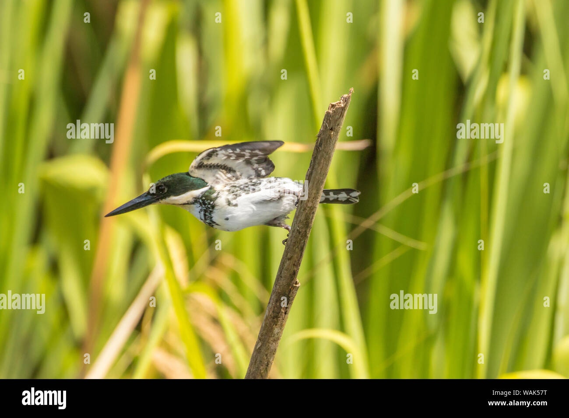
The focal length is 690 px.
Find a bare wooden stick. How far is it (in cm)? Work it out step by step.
Position in the image: (297, 243)
Edges: (256, 377), (350, 88)
Apparent size = sqrt((350 - 256)**2 + (377 - 88)**2) = 304 px
Physical size ~ 20.6 cm
Distance = focal length * physical size / apparent size = 690 * 20.6 / 304 = 46.8 cm
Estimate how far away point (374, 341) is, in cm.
73.0
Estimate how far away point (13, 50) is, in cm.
78.9
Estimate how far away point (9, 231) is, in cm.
76.9
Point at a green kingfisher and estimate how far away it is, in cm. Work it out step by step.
Position in the image: (234, 189)
Edges: (106, 214), (357, 190)
Apparent size = sqrt((357 - 106)**2 + (214 - 190)**2) = 252 px
Physical size ~ 20.8 cm
Distance = focal length * physical size / apparent size = 690 * 20.8 / 252 = 57.0 cm
